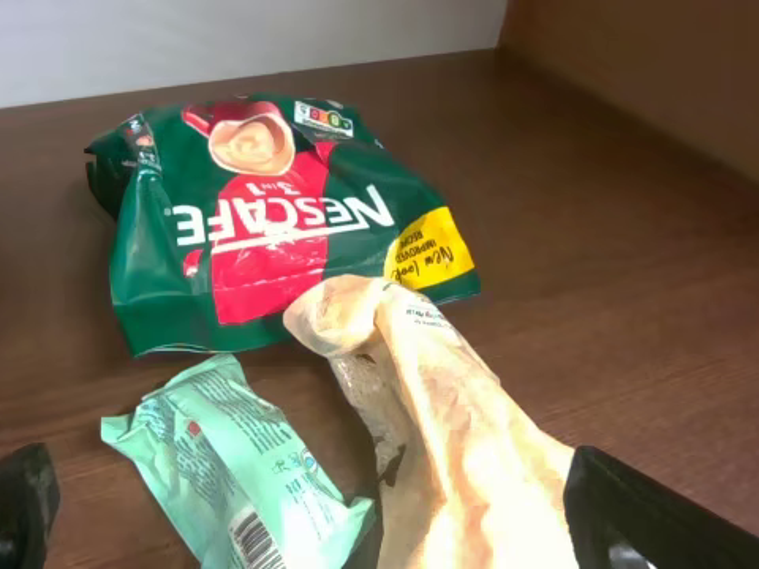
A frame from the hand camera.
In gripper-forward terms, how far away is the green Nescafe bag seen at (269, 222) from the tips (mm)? 199 millimetres along the approach axis.
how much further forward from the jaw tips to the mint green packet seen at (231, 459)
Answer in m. I'd say 0.090 metres.
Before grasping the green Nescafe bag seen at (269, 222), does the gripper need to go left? Yep
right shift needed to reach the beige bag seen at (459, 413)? Yep
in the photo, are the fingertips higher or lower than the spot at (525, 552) In the photo, the fingertips appear higher than the spot at (525, 552).
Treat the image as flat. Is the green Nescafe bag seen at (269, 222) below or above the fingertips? The green Nescafe bag seen at (269, 222) appears above the fingertips in the image.
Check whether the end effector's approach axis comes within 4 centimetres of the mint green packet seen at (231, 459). Nope
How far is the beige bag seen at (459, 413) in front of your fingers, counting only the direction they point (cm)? 10.3 centimetres along the approach axis.
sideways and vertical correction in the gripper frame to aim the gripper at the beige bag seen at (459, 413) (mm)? Move the gripper 62 millimetres right and 69 millimetres down.
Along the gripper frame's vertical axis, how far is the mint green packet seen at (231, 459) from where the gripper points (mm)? Move the gripper 83 millimetres down.
